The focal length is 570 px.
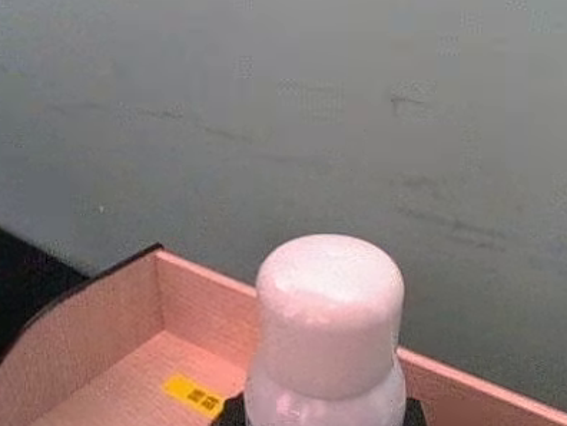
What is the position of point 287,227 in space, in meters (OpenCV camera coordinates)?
(0.002, 0.010, 0.367)

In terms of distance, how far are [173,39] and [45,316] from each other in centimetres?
19.4

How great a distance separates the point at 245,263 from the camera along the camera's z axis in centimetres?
40.6

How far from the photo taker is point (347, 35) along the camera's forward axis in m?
0.290

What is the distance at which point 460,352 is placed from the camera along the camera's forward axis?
320 millimetres

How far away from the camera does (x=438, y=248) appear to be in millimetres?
303

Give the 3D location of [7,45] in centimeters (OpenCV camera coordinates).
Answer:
(-23.4, -14.2, 48.8)

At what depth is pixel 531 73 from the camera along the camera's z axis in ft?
0.797

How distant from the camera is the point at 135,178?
44.9 cm

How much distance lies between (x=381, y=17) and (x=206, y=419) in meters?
0.214

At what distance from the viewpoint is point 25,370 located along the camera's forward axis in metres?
0.262

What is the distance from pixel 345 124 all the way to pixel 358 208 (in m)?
0.050

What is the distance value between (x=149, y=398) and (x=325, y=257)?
202 millimetres

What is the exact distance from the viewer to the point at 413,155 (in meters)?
0.293

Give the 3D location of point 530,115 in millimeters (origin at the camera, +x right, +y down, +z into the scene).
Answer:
(110, -43, 249)

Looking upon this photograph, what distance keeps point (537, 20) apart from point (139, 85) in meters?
0.267

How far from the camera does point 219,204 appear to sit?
398 mm

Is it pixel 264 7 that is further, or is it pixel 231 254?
pixel 231 254

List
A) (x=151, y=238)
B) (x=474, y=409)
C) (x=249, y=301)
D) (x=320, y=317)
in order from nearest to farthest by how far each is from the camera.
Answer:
(x=320, y=317), (x=474, y=409), (x=249, y=301), (x=151, y=238)

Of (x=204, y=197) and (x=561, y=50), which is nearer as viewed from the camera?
(x=561, y=50)

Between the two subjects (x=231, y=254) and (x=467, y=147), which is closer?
(x=467, y=147)

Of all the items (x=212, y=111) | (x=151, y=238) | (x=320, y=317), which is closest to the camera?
(x=320, y=317)

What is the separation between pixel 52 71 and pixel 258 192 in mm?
218
